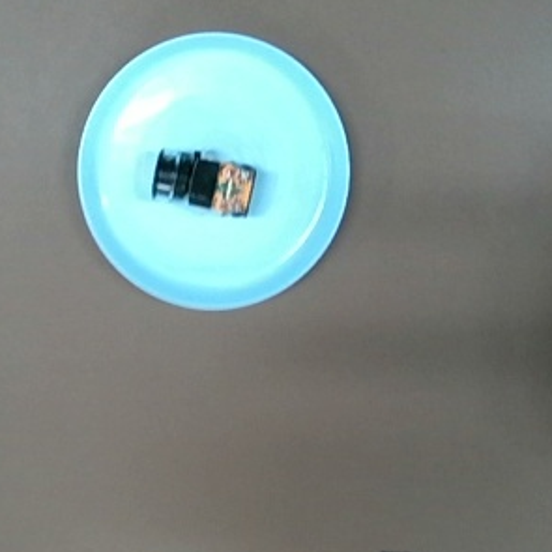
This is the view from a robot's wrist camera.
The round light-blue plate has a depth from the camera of 20.5 inches.
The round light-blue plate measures 7.3 inches across.
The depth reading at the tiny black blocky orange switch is 19.0 inches.
